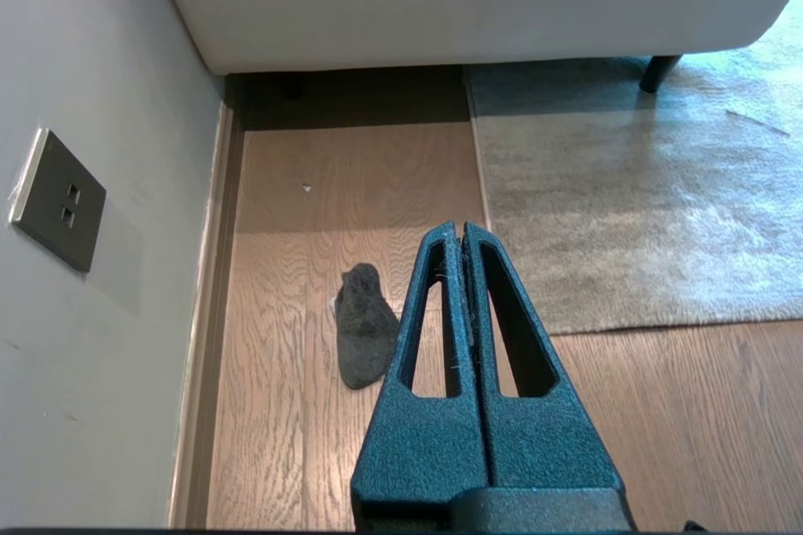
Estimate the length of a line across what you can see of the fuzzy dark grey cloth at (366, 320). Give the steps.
True size ≈ 16.2 cm
Opposite edges: (364, 263), (370, 384)
Apparent size = √((370 − 364)² + (384 − 263)²) = 121 px
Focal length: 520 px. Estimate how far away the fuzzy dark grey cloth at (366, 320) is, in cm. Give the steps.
Depth = focal length × true size / apparent size = 520 × 16.2 / 121 = 69.6 cm
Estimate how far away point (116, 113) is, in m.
0.495
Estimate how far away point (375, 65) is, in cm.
75.6
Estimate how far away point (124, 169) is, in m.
0.504
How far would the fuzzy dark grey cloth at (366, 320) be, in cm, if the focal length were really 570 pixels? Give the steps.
Depth = focal length × true size / apparent size = 570 × 16.2 / 121 = 76.3 cm
